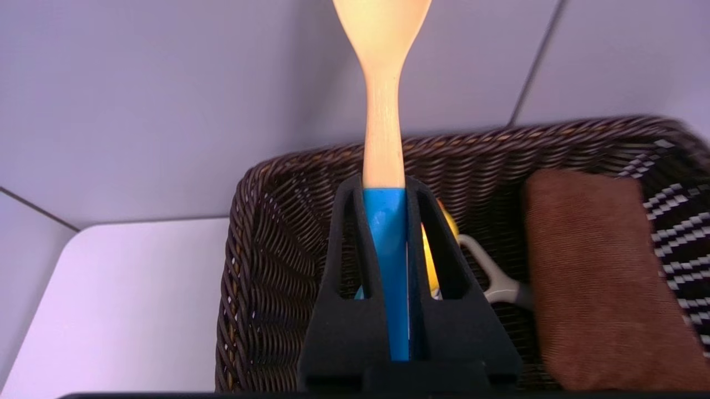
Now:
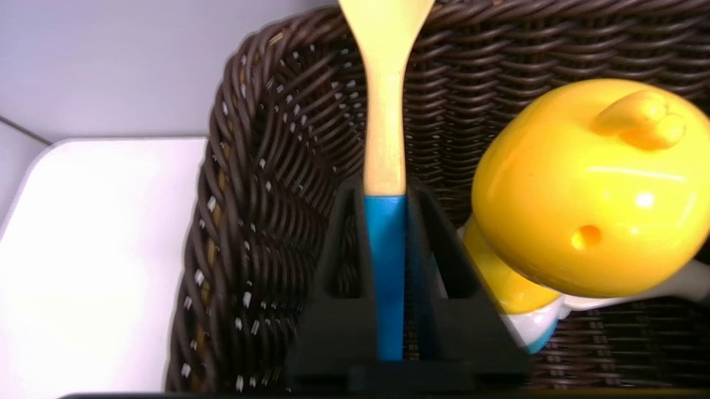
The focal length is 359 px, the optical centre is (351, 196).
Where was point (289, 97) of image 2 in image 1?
[271, 200]
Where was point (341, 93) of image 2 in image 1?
[301, 194]
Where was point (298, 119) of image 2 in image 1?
[276, 211]
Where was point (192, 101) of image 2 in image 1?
[198, 196]
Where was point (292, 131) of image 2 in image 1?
[273, 218]
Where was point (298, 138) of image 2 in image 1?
[277, 222]
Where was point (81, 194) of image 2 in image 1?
[106, 266]
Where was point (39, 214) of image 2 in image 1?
[71, 283]
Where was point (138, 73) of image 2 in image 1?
[164, 180]
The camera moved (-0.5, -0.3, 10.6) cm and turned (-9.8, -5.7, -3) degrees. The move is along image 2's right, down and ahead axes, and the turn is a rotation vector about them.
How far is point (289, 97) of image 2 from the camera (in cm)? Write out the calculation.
Match in image 1: (271, 200)
Lens distortion: small
With the camera's turn undone = (271, 200) rotated by (9.8, 5.7, 3) degrees = (309, 135)
Parallax in y = 135 − 97 = 38 px
Pixels from centre = 135 − 196 = -61 px
Depth = (focal length × move down − pixels from centre × move ahead) ÷ parallax = (359 × (-0.3) − (-61) × 10.6) ÷ 38 = (-107.7 − (-646.6)) ÷ 38 = 538.9 ÷ 38 = 14.2 cm
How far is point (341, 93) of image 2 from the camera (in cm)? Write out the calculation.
Match in image 1: (301, 194)
Lens distortion: small
With the camera's turn undone = (301, 194) rotated by (9.8, 5.7, 3) degrees = (338, 130)
Parallax in y = 130 − 93 = 37 px
Pixels from centre = 130 − 196 = -66 px
Depth = (focal length × move down − pixels from centre × move ahead) ÷ parallax = (359 × (-0.3) − (-66) × 10.6) ÷ 37 = (-107.7 − (-699.6)) ÷ 37 = 591.9 ÷ 37 = 16.0 cm
